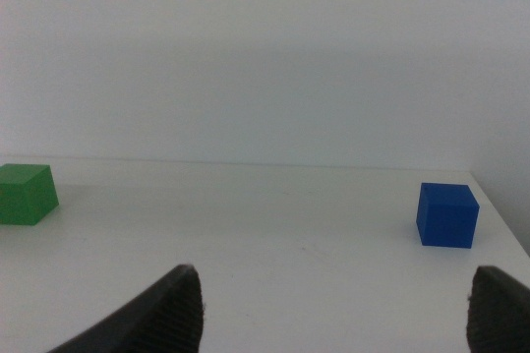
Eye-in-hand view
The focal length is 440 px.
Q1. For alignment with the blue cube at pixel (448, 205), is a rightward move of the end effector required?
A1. yes

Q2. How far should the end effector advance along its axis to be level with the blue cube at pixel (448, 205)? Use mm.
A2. approx. 326 mm

